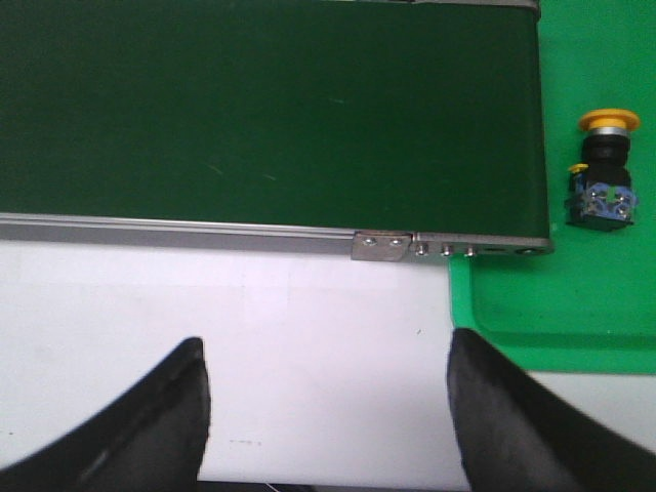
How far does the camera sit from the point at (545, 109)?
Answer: 37.9 centimeters
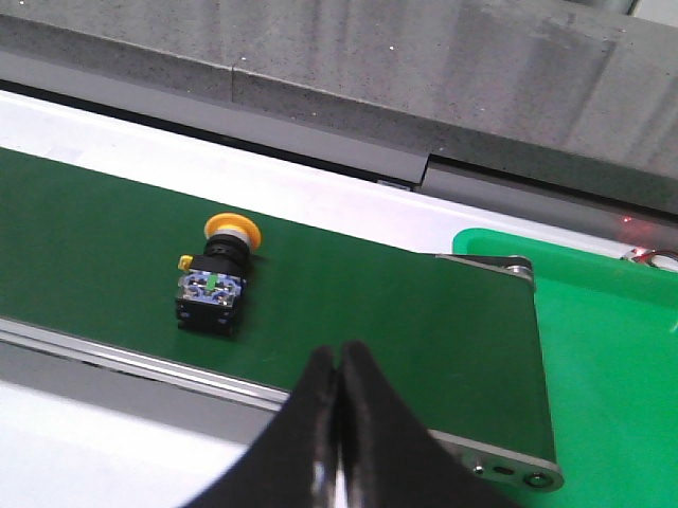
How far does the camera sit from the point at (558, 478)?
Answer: 28.8 centimeters
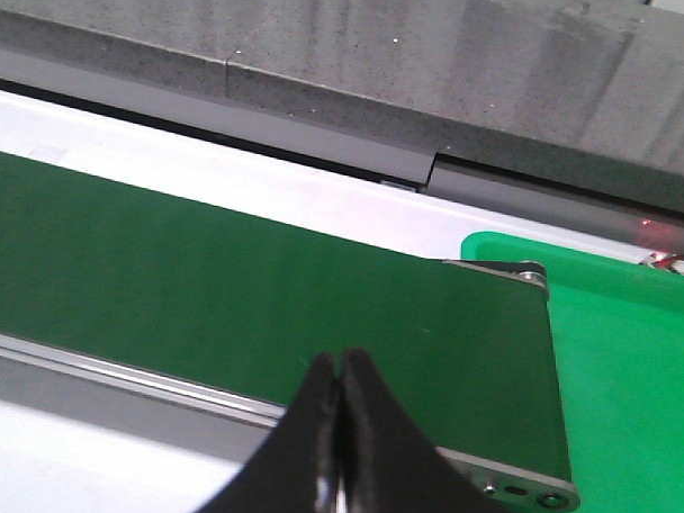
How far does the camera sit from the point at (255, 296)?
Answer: 35.0 centimeters
